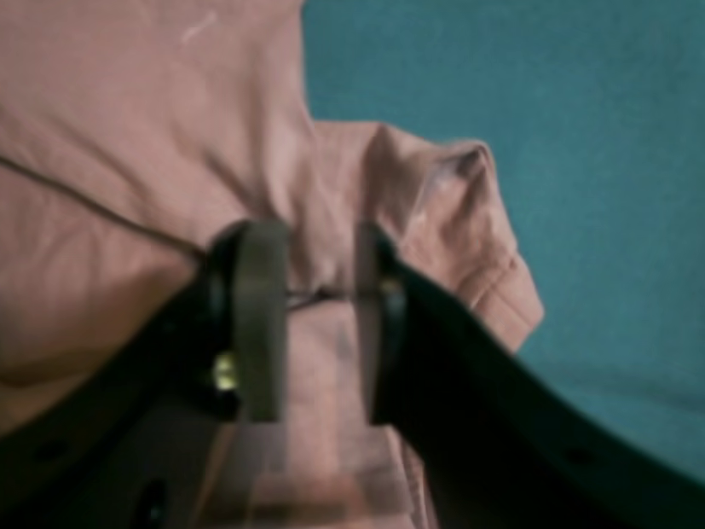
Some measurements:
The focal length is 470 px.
| line length the surface at (408, 223) to the surface at (580, 307) | 0.07 meters |
| lens-to-surface at (670, 305) distance | 0.17 meters |
| the surface at (476, 144) depth (from camera) | 0.17 meters |
